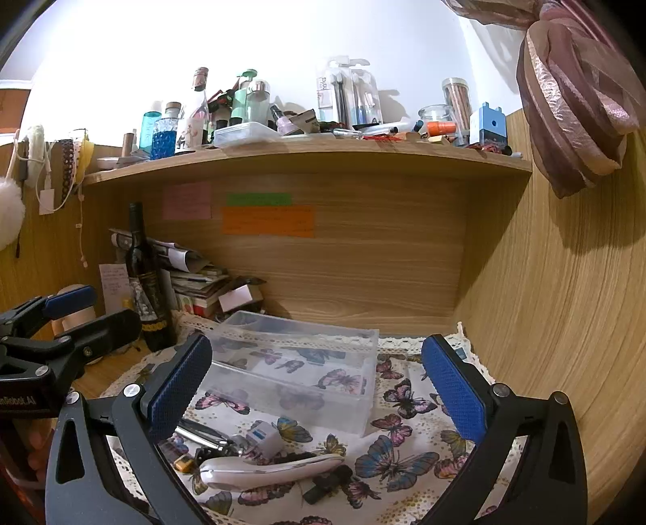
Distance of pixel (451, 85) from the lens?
319 millimetres.
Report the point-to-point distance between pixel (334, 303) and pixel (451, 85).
509 millimetres.
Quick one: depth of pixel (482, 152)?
223 millimetres.
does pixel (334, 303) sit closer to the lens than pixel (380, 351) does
No.
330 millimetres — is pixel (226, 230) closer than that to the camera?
No.
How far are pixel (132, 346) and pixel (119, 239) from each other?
231 millimetres.
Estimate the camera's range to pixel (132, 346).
407 millimetres.
